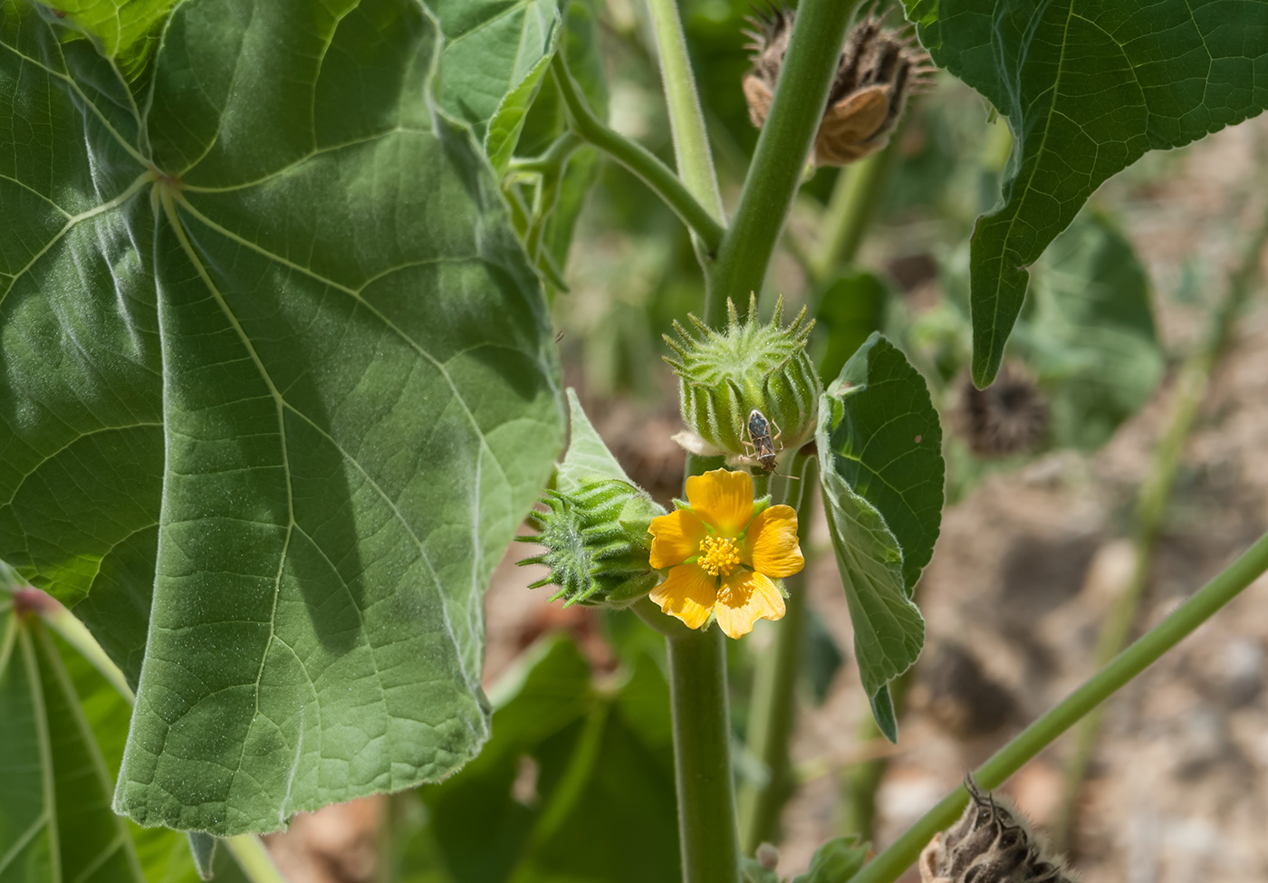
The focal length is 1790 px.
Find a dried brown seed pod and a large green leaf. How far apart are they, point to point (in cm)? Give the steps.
Dried brown seed pod: at (1003, 415), depth ≈ 41.2 cm
Large green leaf: at (880, 505), depth ≈ 23.9 cm
Gap across the image ≈ 5.4 cm
Depth gap = 41.2 − 23.9 = 17.3 cm
Distance = √(gap across the image² + depth gap²) = √(5.4² + 17.3²) = 18.1 cm
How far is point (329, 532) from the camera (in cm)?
22.3
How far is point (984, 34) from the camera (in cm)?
21.9
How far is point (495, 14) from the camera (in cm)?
25.5
